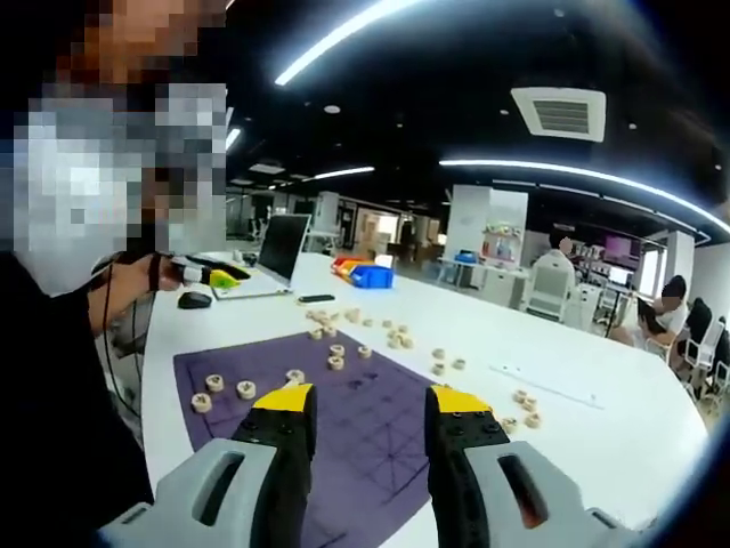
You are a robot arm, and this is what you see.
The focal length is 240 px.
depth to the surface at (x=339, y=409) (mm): 284
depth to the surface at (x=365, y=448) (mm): 222
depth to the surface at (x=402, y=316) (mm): 691
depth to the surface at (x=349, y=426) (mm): 255
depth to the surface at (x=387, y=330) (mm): 583
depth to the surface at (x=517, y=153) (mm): 2768
